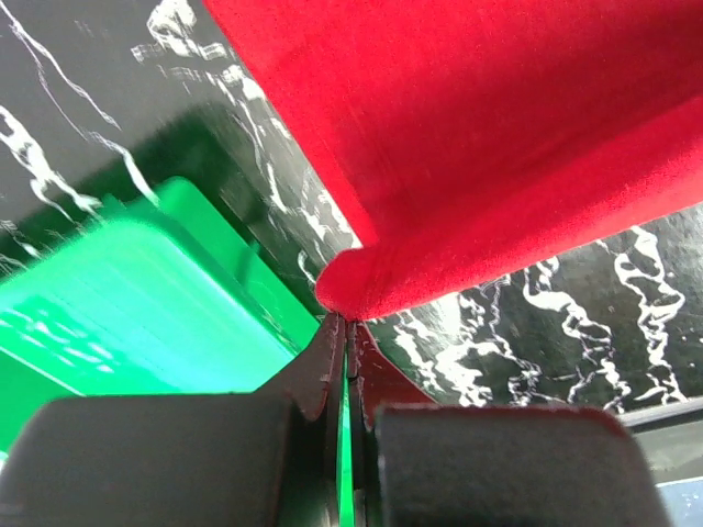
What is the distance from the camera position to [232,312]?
194 mm

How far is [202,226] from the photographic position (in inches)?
8.02

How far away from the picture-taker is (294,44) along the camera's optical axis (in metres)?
0.168

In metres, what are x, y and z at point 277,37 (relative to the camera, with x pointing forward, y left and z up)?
(0.167, 0.030, 0.091)

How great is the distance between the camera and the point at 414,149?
185mm

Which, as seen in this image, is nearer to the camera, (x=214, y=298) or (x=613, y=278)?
(x=214, y=298)

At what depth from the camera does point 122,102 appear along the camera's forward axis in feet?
0.638

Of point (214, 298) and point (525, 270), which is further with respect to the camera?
point (525, 270)

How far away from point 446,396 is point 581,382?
0.354ft

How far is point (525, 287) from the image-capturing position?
271mm

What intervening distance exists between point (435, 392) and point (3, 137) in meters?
0.323

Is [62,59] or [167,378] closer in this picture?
[62,59]

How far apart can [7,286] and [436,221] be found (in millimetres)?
192

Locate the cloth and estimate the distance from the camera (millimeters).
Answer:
(494,144), 175 millimeters

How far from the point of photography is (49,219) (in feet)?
0.778

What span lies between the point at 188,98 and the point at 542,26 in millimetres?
149

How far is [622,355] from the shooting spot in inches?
12.46

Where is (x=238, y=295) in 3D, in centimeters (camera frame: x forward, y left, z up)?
(19.4, 5.2, -1.3)
